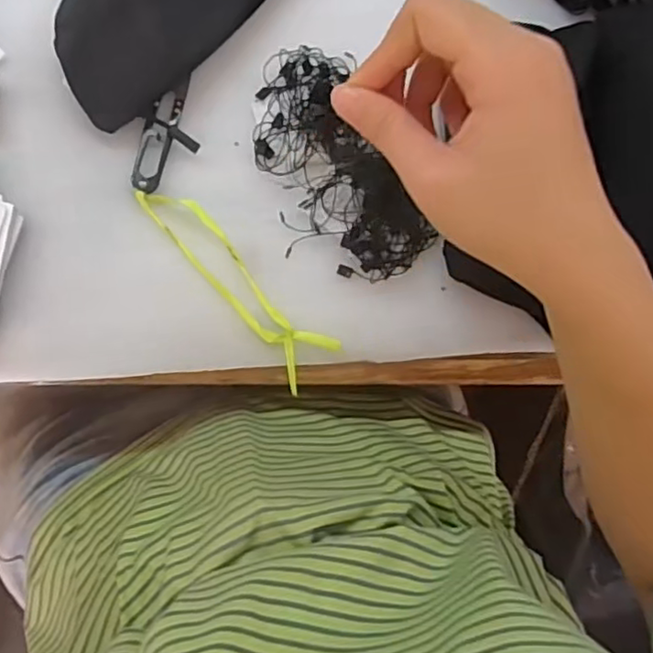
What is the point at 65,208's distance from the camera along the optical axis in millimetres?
402

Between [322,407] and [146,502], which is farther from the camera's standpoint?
[322,407]

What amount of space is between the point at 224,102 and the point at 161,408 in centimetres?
24.4

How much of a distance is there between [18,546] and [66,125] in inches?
12.80

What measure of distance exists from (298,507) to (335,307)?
142 mm

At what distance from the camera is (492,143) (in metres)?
0.230

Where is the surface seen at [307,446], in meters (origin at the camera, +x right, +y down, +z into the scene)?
(-0.016, 0.078, 0.430)

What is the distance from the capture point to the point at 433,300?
0.456 meters

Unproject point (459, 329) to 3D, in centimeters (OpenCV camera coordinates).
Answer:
(8.8, 0.0, 46.1)

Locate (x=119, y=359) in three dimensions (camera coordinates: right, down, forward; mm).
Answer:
(-143, 21, 424)

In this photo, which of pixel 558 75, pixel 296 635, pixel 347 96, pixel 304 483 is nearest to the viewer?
pixel 558 75

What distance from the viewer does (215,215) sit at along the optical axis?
42.7 cm

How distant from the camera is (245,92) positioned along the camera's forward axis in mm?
430

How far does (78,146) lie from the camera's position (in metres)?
0.403

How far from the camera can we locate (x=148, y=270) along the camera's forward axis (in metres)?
0.415

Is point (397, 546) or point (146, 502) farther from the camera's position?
point (146, 502)

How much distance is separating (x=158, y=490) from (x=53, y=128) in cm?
25.1

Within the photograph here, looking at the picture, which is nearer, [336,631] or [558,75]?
[558,75]

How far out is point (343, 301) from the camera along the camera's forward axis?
446 mm

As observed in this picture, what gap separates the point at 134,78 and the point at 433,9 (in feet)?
0.798

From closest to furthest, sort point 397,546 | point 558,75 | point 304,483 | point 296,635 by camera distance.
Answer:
point 558,75, point 296,635, point 397,546, point 304,483

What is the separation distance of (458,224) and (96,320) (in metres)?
0.269

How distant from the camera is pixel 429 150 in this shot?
9.63 inches
